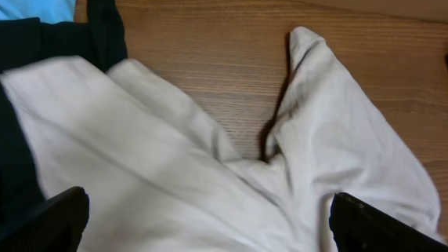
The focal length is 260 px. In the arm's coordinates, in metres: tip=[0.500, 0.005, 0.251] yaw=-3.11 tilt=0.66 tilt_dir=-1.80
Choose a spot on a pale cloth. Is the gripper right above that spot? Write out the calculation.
Pale cloth: at (126, 141)
Spot straight below the gripper: (173, 171)
Gap right in the picture: about -0.058 m
Gap up in the picture: about 0.035 m
Picture right, in the arm's axes = (cos(yaw), sin(yaw)) = (cos(-3.11), sin(-3.11)) = (-1.000, -0.032)
Picture up, in the arm's axes = (-sin(yaw), cos(yaw)) = (0.032, -1.000)
Move = gap right * picture right + gap up * picture up = -0.058 * (-1.000, -0.032) + 0.035 * (0.032, -1.000) = (0.059, -0.033) m
New position = tip + move = (0.500, 0.005) + (0.059, -0.033) = (0.559, -0.028) m
Distance to move = sqrt(0.059^2 + (-0.033)^2) = 0.068 m
Lined up (within 0.02 m)? 0.068 >= 0.02, so no
